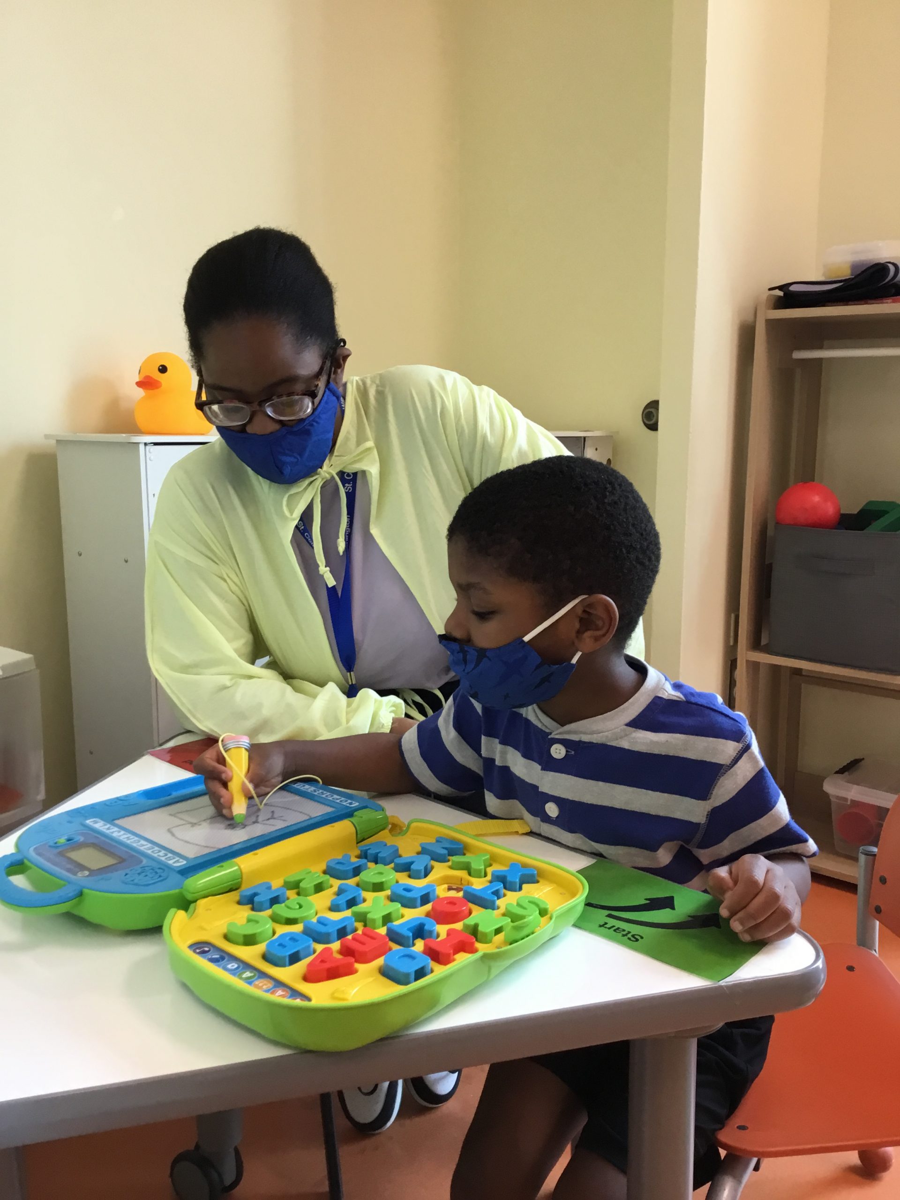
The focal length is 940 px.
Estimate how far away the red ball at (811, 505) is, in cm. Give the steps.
Edge pixels: (776, 506), (840, 506)
Actual size: about 15.7 cm
Size in the image = 840 - 776 = 64 px
Distance from the camera = focal length * actual size / size in the image = 940 * 15.7 / 64 = 230.6 cm
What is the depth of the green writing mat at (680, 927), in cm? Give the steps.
Edge pixels: (581, 874), (763, 945)
Actual size: about 16.5 cm
Size in the image = sqrt((763 - 581)^2 + (945 - 874)^2) = 195 px
Distance from the camera = focal length * actual size / size in the image = 940 * 16.5 / 195 = 79.5 cm
